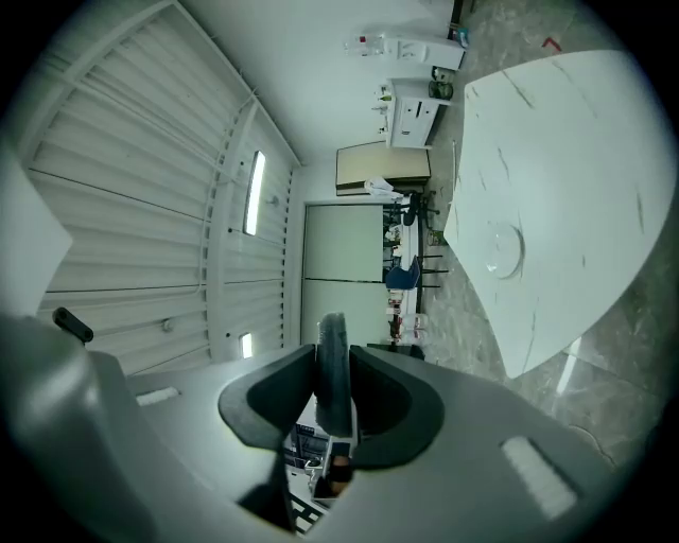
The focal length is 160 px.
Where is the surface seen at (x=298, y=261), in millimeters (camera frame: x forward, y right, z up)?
(3613, -832, 164)

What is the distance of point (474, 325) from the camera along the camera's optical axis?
1346 mm

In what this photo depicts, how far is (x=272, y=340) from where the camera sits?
3.099m

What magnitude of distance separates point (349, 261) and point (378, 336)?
185.8cm

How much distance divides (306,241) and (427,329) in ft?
10.596

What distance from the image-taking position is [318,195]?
139.21 inches

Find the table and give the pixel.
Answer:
(562,147)

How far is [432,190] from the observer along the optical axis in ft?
7.910

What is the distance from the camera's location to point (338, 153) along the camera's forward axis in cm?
314.2

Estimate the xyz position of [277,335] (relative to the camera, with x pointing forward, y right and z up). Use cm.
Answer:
(332.1, -128.2, -149.4)

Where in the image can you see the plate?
(505, 249)

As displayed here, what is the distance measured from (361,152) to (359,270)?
8.496ft

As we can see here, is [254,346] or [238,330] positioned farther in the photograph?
[254,346]

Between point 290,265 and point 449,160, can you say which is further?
point 290,265

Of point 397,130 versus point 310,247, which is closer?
point 397,130

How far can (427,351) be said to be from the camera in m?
2.495

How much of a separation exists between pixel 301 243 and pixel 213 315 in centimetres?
245.0

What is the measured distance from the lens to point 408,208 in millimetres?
2582

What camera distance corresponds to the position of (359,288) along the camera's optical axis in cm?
356.7
